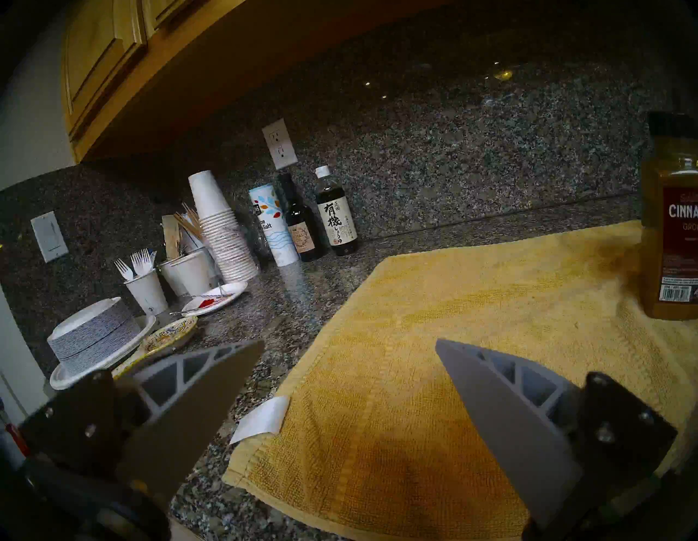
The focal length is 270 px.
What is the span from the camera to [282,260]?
69.5cm

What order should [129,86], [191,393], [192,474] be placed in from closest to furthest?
[191,393] < [192,474] < [129,86]

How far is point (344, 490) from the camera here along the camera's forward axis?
0.471 ft

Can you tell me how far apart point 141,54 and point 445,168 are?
645mm

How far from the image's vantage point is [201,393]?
7.3 centimetres

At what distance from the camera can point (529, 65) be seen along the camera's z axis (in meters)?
0.419

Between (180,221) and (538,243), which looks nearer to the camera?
(538,243)

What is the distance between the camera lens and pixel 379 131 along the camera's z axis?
0.568 meters

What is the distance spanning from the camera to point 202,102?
0.575 metres

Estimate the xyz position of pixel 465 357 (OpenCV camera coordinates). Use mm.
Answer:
(39, 29, 86)

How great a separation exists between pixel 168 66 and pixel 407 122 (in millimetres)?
472

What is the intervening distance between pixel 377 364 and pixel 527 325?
0.141m

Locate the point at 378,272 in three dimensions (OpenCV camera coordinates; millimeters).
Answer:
(52, 2, 446)

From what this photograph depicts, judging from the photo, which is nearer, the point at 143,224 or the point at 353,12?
the point at 353,12

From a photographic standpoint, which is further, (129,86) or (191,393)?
(129,86)

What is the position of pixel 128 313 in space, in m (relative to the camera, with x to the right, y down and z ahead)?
(-0.452, 0.086, 0.485)

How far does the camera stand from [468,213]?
1.900 feet

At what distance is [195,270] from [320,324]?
0.451 meters

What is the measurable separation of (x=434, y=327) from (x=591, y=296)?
0.159 metres

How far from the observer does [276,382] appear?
0.264 meters

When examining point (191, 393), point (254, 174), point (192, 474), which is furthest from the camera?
point (254, 174)

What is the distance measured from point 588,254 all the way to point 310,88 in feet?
2.055

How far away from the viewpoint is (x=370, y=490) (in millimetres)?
140
